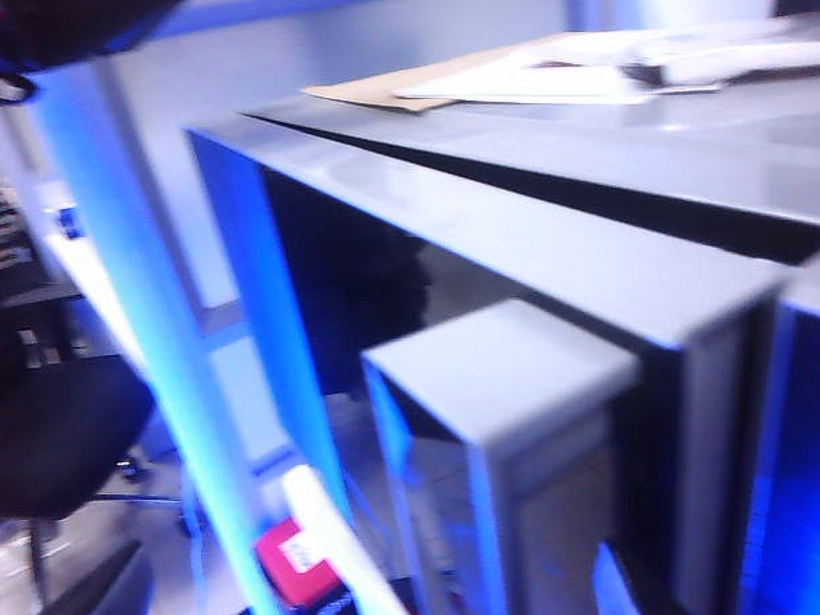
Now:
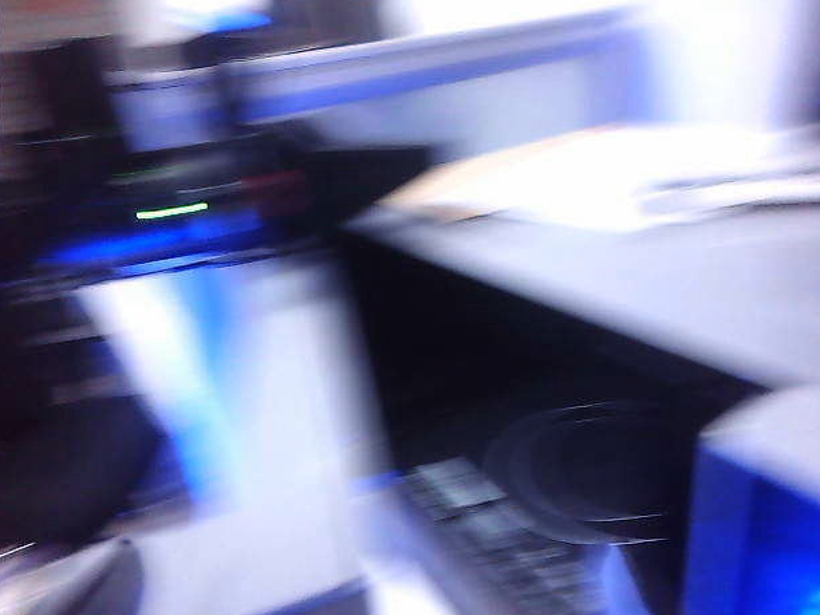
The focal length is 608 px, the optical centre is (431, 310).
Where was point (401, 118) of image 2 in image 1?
[371, 33]
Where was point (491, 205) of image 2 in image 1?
[467, 91]
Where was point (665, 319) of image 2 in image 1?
[685, 179]
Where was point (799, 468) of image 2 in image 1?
out of view
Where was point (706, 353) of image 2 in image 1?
[744, 207]
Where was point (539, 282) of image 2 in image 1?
[523, 157]
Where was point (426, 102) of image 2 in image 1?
[399, 14]
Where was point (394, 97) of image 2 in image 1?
[362, 7]
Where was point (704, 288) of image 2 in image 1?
[731, 146]
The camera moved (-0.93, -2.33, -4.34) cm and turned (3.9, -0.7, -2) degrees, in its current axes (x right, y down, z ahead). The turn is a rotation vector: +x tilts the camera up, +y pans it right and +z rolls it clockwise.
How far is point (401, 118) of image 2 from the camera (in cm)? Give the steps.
Same point in image 1: (371, 33)
Lens distortion: small
With the camera's turn undone = (371, 33) rotated by (-3.9, 0.7, 2) degrees = (389, 80)
Parallax in y = 80 - 118 = -38 px
Pixels from centre = 80 - 310 = -230 px
Depth = (focal length * move down - pixels from centre * move ahead) / parallax = (608 * (-2.33) - (-230) * (-4.34)) / (-38) = (-1416.64 - 998.2) / (-38) = -2414.84 / (-38) = 63.5 cm
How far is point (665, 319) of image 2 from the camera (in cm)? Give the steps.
Same point in image 1: (685, 179)
Lens distortion: small
With the camera's turn undone = (685, 179) rotated by (-3.9, 0.7, 2) degrees = (694, 230)
Parallax in y = 230 - 319 = -89 px
Pixels from centre = 230 - 310 = -80 px
Depth = (focal length * move down - pixels from centre * move ahead) / parallax = (608 * (-2.33) - (-80) * (-4.34)) / (-89) = (-1416.64 - 347.2) / (-89) = -1763.84 / (-89) = 19.8 cm
